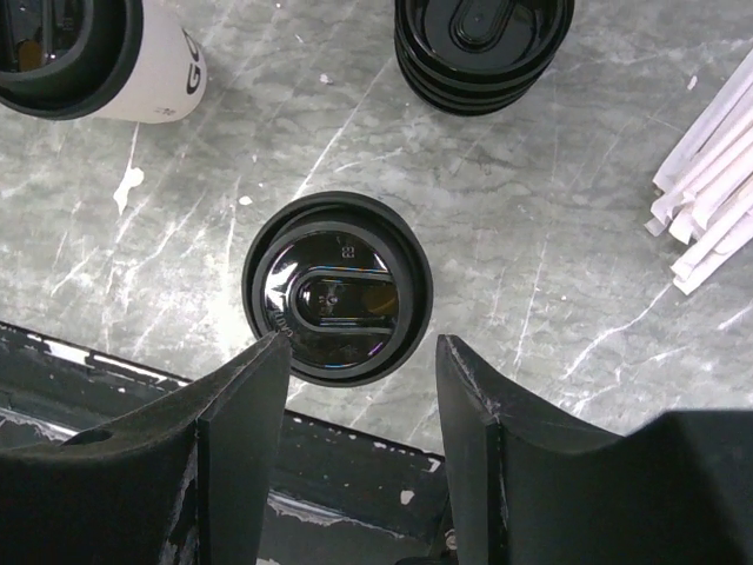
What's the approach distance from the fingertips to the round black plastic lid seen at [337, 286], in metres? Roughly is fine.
The round black plastic lid seen at [337, 286] lies ahead of the gripper tips, along the gripper axis, by 0.06 m.
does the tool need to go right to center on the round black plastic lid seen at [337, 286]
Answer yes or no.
No
